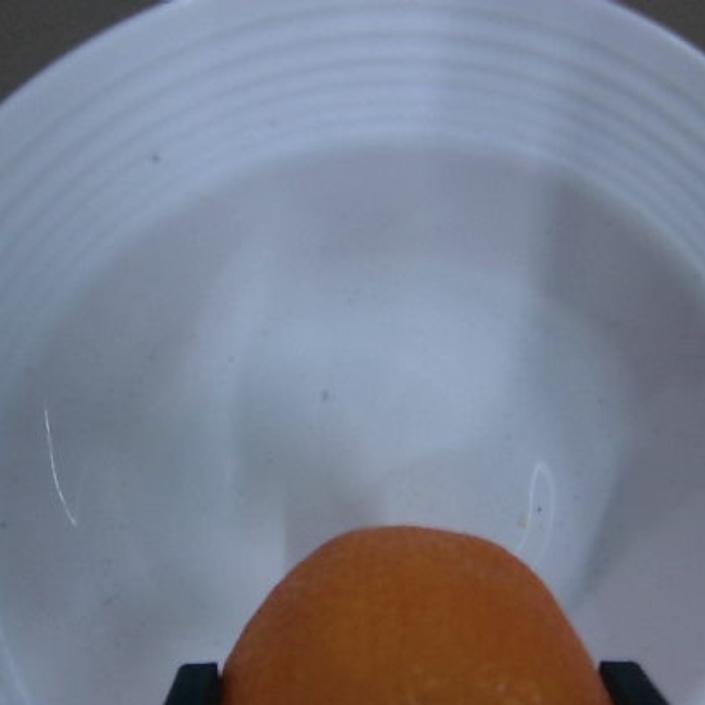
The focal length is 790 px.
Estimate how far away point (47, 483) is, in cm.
15.9
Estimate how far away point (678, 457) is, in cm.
17.9
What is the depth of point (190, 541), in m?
0.178
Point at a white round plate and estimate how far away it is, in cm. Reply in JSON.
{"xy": [281, 274], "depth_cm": 15.8}
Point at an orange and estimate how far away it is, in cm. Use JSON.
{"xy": [411, 680], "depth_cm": 11.7}
